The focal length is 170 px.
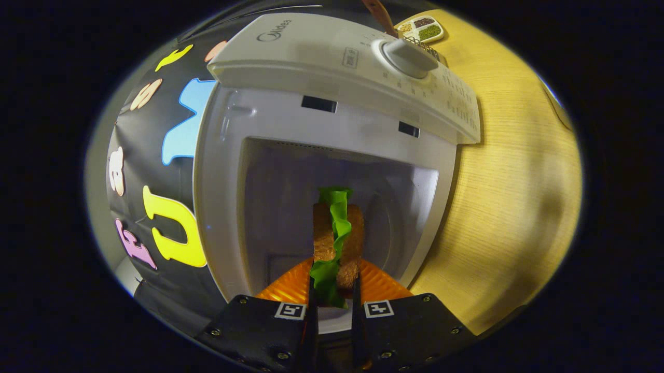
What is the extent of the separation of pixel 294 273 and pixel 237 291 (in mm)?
68

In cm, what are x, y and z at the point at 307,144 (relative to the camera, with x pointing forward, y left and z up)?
(10.0, 1.6, 3.3)

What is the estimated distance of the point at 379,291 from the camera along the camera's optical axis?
0.08 metres

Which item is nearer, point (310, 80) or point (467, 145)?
point (310, 80)

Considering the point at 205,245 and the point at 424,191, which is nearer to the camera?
the point at 205,245

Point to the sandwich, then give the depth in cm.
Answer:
(335, 235), 11.0 cm

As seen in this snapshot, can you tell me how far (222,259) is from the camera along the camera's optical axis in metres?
0.09

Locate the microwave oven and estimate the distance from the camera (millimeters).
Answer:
[332, 129], 101 millimeters

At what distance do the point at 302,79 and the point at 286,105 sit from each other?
0.073 ft

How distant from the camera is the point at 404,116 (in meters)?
0.11

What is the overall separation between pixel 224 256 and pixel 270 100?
0.407 ft

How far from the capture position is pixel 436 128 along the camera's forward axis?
0.387ft

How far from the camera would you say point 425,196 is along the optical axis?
0.15 meters

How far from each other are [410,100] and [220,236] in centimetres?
16.1

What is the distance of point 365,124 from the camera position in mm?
108

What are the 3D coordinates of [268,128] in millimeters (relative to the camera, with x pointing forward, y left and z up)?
(86, 38, 41)

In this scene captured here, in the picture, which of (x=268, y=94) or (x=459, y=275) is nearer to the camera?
(x=268, y=94)

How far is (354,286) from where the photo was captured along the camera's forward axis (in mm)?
90

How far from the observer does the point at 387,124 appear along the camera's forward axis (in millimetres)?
114
